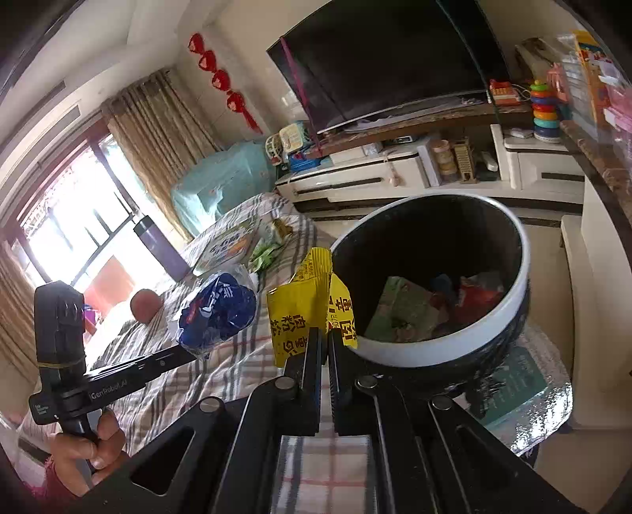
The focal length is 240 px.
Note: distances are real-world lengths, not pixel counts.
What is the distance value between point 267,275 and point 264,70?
187.7cm

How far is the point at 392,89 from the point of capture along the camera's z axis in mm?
918

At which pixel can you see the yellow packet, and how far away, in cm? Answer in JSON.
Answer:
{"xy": [312, 305], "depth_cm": 13.0}

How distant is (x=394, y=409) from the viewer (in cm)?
6.2

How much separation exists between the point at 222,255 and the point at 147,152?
2328 millimetres

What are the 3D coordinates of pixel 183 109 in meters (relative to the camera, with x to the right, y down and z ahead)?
(-1.480, -1.744, 1.879)

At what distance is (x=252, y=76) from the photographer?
1.440 metres

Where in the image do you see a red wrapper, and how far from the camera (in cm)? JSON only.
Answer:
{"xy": [474, 301], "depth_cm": 20.8}

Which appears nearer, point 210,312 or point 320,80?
point 210,312

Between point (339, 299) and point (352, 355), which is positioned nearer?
point (352, 355)

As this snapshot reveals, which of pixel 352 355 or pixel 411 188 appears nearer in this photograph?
pixel 352 355

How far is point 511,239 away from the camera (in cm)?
16.7

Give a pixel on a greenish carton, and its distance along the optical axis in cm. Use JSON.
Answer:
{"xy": [403, 312], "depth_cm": 25.0}

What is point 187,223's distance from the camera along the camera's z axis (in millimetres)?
2085

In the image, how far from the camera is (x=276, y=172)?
1759mm

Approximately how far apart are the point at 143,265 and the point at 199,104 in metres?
2.348

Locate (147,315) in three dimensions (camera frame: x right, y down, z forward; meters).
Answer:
(-0.423, 0.107, 0.475)

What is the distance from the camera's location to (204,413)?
60mm

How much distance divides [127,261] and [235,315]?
3.740 m

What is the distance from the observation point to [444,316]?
254mm

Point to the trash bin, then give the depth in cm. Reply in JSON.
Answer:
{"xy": [521, 285], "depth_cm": 12.0}
